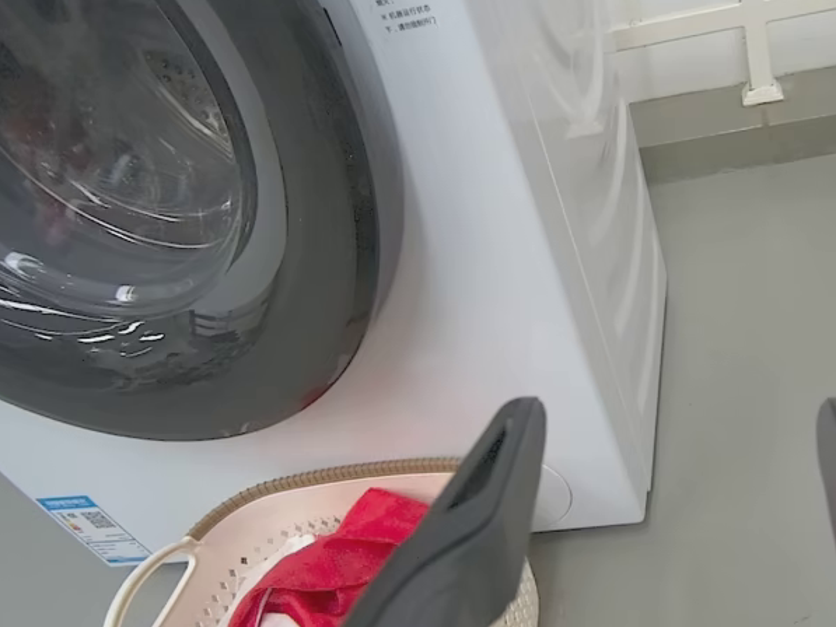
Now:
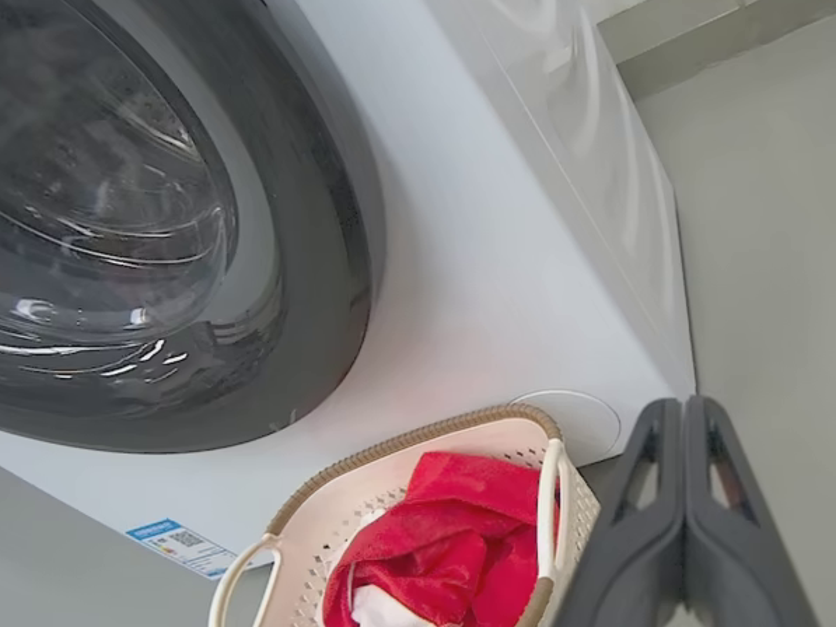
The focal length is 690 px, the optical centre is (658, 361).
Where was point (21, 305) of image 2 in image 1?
[11, 258]
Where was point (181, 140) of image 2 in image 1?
[213, 131]
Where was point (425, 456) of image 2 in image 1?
[370, 492]
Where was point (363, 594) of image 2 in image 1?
[273, 621]
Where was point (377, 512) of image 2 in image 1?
[305, 538]
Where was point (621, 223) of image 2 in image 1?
[617, 306]
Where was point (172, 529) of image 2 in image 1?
[86, 507]
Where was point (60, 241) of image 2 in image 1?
[67, 203]
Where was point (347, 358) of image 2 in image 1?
[328, 378]
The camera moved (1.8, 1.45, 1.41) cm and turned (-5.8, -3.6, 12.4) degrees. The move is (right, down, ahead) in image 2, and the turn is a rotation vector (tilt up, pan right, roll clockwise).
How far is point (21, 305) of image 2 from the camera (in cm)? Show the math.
Same point in image 1: (11, 258)
Lens distortion: too large to triangulate
Estimated depth ≈ 52.4 cm
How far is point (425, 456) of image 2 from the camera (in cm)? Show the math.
Same point in image 1: (370, 492)
Lens distortion: small
With the camera's turn undone = (370, 492) rotated by (5.8, 3.6, -12.4) degrees = (450, 471)
Disparity in x = 450 - 425 = 25 px
Pixels from centre = 450 - 658 = -208 px
Depth = (focal length × move right - pixels from centre × move ahead) / disparity = (690 × 1.8 - (-208) × 1.41) / 25 = (1242 - (-293.28)) / 25 = 1535.28 / 25 = 61.4 cm
